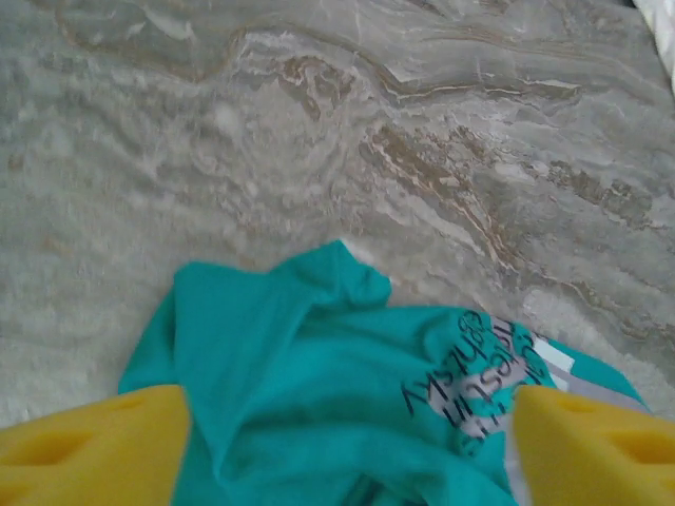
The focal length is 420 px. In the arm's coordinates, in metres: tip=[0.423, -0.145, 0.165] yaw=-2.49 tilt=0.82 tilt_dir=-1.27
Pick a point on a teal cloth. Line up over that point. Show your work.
Teal cloth: pixel (331, 395)
Spot straight below the gripper: (264, 397)
Offset right in the picture ≈ 0.038 m
Offset up in the picture ≈ 0.001 m
Picture right, in the arm's axes = (cos(yaw), sin(yaw)) = (cos(-2.49), sin(-2.49)) = (-0.795, -0.606)
Picture up, in the arm's axes = (-sin(yaw), cos(yaw)) = (0.606, -0.795)
Move = offset right × picture right + offset up × picture up = 0.038 × (-0.795, -0.606) + 0.001 × (0.606, -0.795) = (-0.030, -0.024) m
Goal = tip + move = (0.423, -0.145) + (-0.030, -0.024) = (0.393, -0.169) m
Length of the move = √((-0.030)² + (-0.024)²) = 0.038 m
Already lined up (within 0.02 m)? 0.038 ≥ 0.02, so no
